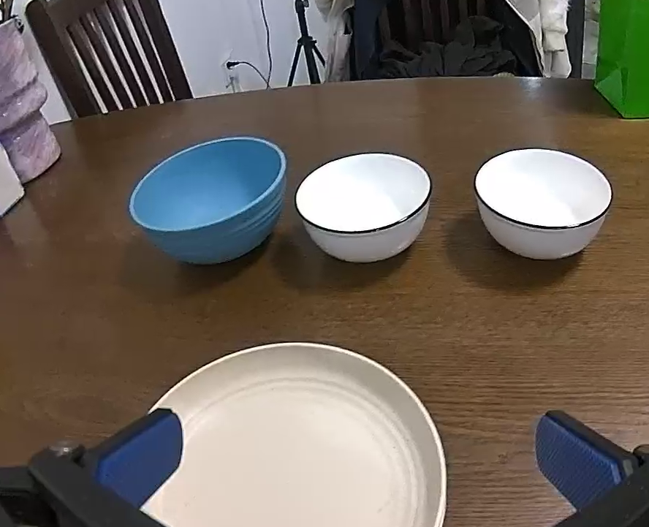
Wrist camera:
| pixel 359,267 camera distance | 18.4 in. |
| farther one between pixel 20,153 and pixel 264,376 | Pixel 20,153. |
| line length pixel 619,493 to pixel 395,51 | 55.7 in. |
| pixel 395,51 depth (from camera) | 52.9 in. |
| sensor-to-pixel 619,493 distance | 2.6 in. |
